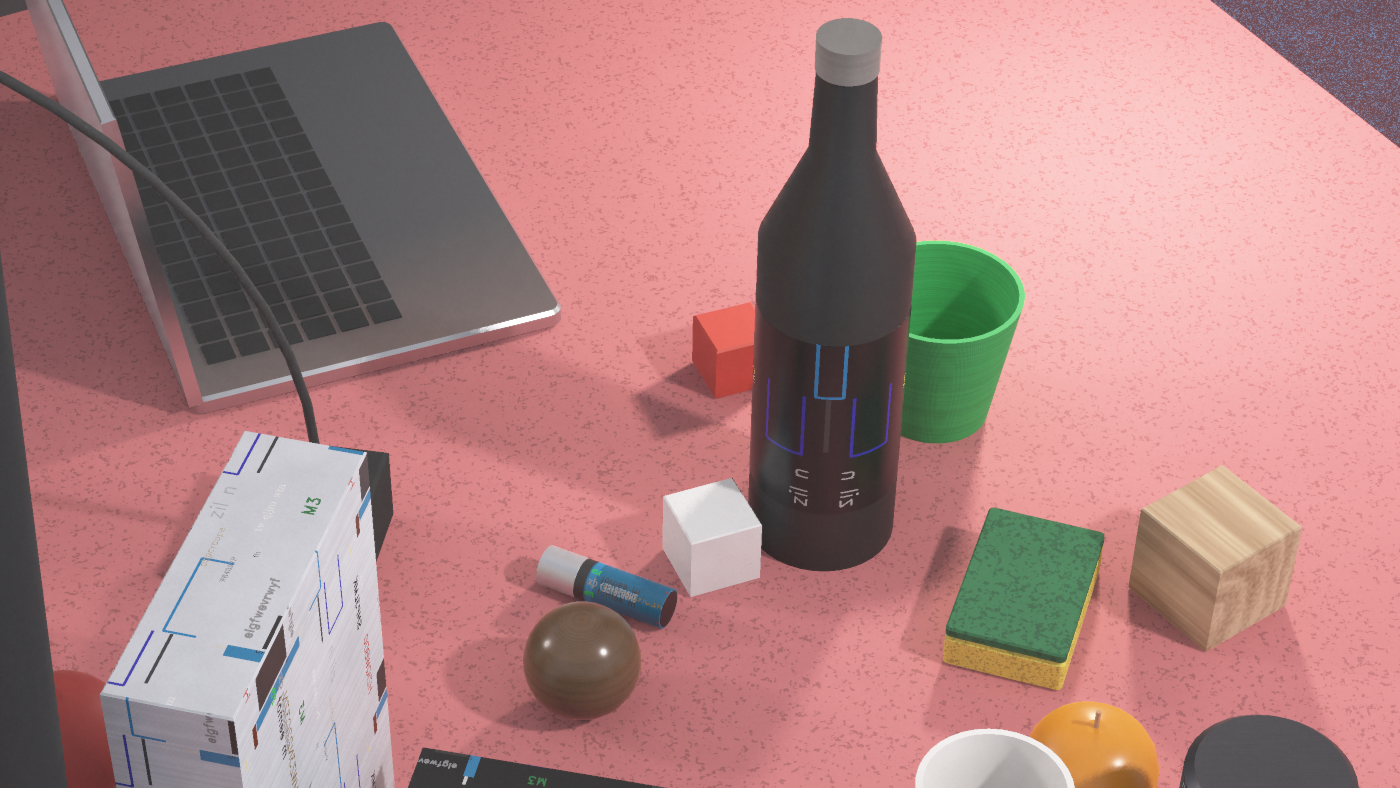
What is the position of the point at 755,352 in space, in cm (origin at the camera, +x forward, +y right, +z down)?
(138.8, 2.7, -2.0)

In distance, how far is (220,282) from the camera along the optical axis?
159.4cm

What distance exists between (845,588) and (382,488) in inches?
9.48

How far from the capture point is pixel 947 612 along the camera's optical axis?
142.3 centimetres

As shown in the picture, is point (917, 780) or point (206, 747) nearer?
point (206, 747)

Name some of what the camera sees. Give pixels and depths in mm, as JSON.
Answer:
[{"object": "sponge", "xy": [1023, 598], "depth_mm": 1395}, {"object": "cube", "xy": [1214, 557], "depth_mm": 1376}]

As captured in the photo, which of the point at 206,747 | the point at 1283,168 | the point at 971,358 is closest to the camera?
the point at 206,747

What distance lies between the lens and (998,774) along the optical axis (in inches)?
48.44

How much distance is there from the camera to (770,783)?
1335 mm

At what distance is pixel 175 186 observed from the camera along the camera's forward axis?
1.66m

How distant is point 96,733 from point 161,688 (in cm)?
22.9

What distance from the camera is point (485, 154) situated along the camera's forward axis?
1712 mm

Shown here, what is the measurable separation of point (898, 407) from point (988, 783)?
0.769ft

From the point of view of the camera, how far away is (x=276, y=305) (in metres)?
1.58

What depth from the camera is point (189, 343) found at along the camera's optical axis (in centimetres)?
155.4

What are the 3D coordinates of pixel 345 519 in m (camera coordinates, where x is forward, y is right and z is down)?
(1.161, -0.146, 0.052)

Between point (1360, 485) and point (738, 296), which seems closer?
point (1360, 485)

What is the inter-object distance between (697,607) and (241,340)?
0.32m
